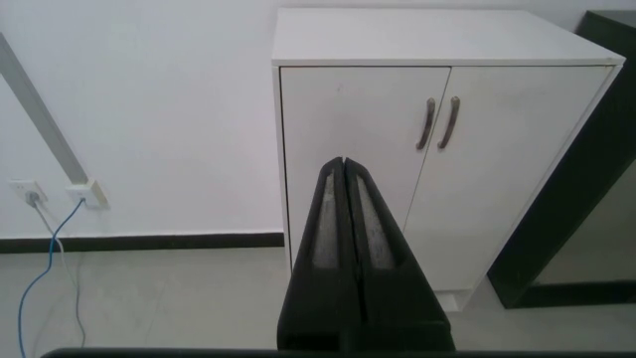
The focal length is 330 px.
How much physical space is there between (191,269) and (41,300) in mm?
450

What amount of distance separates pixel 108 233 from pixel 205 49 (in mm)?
728

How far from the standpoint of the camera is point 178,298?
1005 millimetres

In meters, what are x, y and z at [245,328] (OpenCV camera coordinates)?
(-0.208, 0.423, 0.946)

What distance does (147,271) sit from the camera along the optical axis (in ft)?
3.491

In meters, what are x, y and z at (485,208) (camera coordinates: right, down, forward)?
(0.347, 0.053, 0.674)

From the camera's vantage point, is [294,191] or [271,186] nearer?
[294,191]

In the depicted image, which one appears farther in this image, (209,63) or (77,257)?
(77,257)

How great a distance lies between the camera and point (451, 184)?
0.620m

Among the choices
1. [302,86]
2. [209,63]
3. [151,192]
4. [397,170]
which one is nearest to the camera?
[302,86]

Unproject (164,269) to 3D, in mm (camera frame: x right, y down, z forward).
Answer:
(-504, 286, 1070)

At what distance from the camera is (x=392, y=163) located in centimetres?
57.3

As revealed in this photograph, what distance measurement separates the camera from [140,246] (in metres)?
1.102

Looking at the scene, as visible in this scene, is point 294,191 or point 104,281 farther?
point 104,281

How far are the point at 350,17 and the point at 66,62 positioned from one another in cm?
61.2

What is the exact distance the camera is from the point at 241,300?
1003mm

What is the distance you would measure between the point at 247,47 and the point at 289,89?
309 millimetres

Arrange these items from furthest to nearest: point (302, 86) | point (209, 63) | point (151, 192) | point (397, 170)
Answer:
point (151, 192)
point (209, 63)
point (397, 170)
point (302, 86)

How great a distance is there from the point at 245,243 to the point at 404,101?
31.59 inches

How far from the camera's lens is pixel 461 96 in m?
0.496

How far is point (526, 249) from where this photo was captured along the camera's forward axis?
883 millimetres

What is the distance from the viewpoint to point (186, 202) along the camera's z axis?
3.251 ft

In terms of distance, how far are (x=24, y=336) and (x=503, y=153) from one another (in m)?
1.318
